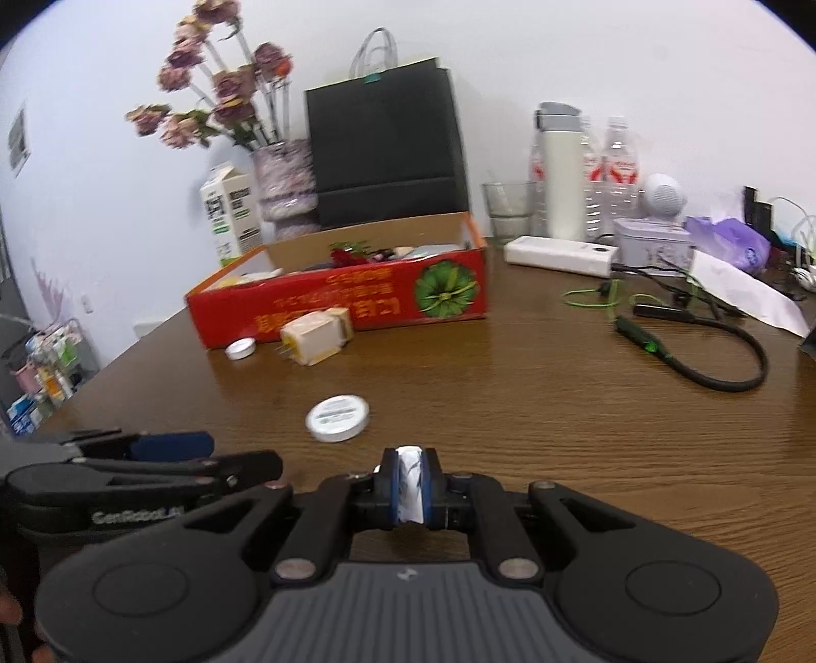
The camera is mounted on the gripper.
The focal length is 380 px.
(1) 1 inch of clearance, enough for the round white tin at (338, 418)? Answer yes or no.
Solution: no
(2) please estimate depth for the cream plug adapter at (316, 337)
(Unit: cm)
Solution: 32.8 centimetres
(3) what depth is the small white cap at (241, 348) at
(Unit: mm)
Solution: 370 millimetres
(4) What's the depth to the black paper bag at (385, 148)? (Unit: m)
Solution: 0.535 metres
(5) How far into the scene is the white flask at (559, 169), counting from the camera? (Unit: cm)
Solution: 44.9 centimetres
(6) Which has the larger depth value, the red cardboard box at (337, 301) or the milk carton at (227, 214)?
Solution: the milk carton
